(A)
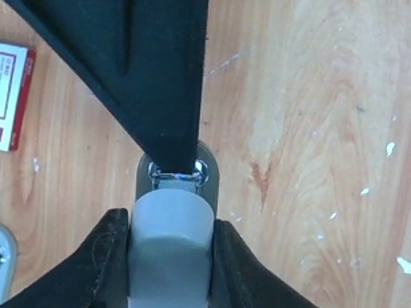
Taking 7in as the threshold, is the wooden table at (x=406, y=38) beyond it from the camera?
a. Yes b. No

a

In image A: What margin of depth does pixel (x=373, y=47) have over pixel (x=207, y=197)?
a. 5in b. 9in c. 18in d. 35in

a

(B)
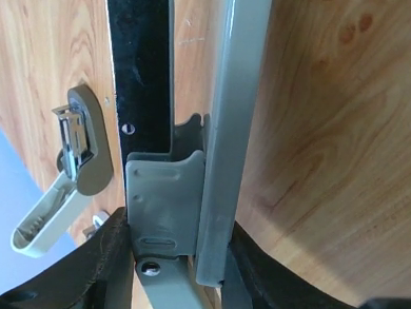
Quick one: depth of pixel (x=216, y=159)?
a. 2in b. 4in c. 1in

b

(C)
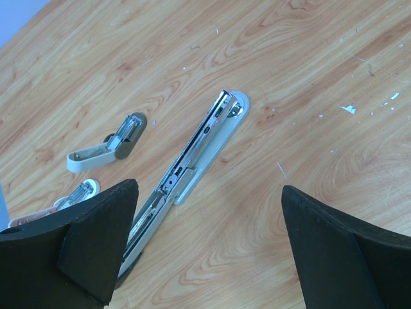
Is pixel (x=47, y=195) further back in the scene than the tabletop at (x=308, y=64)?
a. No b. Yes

b

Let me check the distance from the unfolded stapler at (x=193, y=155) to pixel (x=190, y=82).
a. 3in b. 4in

b

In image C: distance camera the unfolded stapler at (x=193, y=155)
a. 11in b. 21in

a

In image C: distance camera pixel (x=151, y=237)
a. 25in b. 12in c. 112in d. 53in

b

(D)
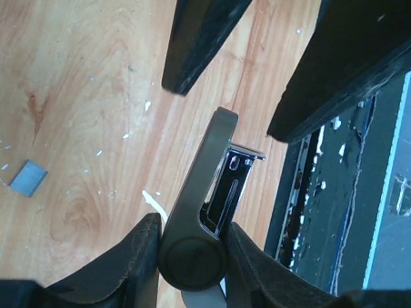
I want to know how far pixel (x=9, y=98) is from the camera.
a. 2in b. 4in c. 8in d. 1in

c

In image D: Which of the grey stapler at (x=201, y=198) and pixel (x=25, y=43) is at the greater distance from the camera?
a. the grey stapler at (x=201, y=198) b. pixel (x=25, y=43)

b

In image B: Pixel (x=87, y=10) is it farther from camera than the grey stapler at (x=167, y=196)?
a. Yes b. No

a

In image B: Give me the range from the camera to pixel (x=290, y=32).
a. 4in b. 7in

a

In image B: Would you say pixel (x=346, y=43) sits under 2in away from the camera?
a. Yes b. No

b

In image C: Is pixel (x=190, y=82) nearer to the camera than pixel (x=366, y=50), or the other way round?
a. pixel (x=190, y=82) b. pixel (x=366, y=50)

b

